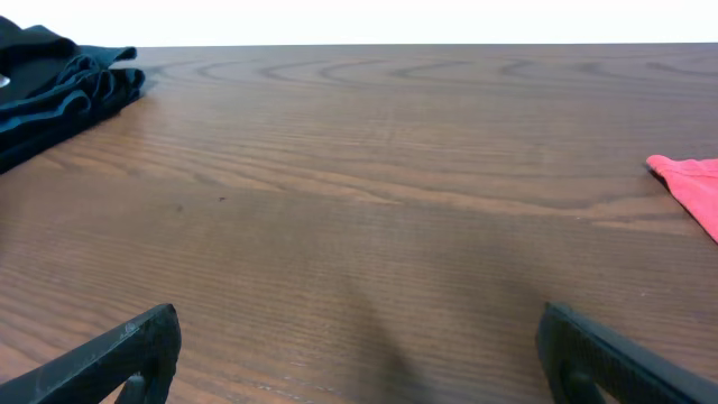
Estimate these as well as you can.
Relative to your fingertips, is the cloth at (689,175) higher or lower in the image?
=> higher
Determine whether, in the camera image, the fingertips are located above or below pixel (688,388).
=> above
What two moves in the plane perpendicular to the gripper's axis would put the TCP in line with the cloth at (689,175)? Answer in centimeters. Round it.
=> right by 26, down by 3
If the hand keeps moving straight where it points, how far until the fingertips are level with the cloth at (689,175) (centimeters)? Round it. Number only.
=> 20
